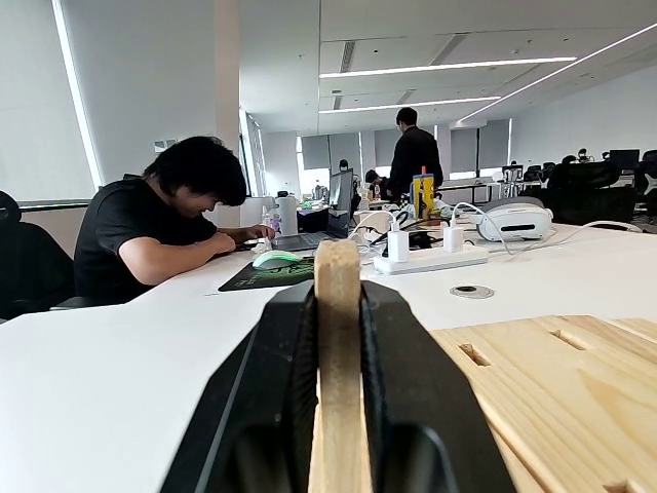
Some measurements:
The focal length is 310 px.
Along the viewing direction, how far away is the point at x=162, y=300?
0.485 m
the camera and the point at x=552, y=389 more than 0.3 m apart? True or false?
False
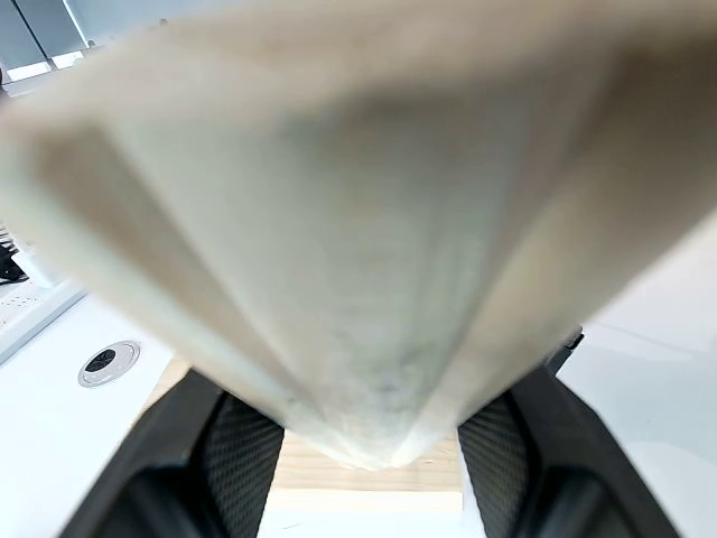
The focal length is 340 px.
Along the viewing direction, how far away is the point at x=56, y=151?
0.037 m
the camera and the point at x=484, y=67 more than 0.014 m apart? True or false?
True
